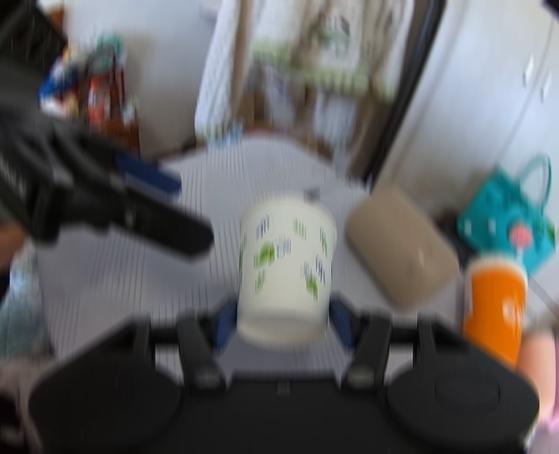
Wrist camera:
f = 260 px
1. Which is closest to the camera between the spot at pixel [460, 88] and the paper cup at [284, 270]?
The closer one is the paper cup at [284, 270].
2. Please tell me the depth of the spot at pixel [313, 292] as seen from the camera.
It's about 12.3 cm away.
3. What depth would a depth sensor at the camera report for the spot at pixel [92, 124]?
That's 67.2 cm.
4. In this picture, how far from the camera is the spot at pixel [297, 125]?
Close to 99.0 cm.
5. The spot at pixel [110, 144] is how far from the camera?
13.7 cm from the camera.
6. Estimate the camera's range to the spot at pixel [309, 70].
Approximately 54.8 cm.
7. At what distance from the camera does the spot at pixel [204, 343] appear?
It's roughly 7.4 cm from the lens.
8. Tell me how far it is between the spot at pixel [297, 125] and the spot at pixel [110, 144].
My estimate is 96.7 cm.
